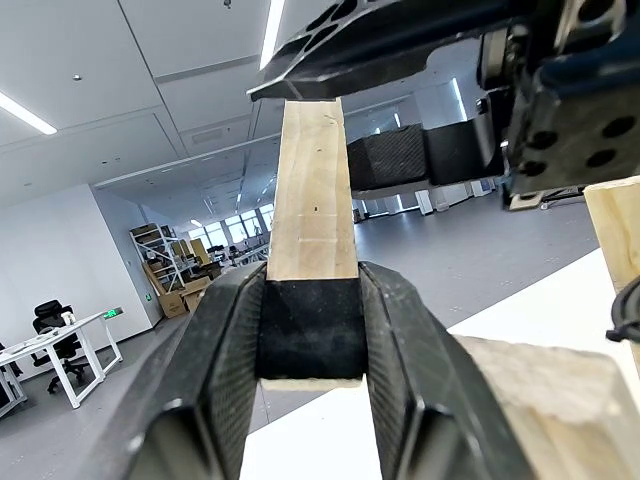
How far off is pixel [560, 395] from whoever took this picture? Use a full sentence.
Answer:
Measured from the camera, pixel [560, 395] is 5.7 centimeters away.
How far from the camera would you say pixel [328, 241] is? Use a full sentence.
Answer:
Along the camera's viewing axis, pixel [328, 241] is 10.3 centimeters out.
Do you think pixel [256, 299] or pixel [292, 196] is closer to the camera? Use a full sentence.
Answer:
Between pixel [256, 299] and pixel [292, 196], the one closer to the camera is pixel [256, 299].
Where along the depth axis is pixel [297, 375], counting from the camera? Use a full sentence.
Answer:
From the lens, pixel [297, 375] is about 7.4 centimeters away.
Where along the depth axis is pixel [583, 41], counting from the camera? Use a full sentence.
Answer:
Along the camera's viewing axis, pixel [583, 41] is 7.5 centimeters out.
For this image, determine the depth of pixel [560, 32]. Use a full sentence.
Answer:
Pixel [560, 32] lies at roughly 7.6 centimeters from the camera.
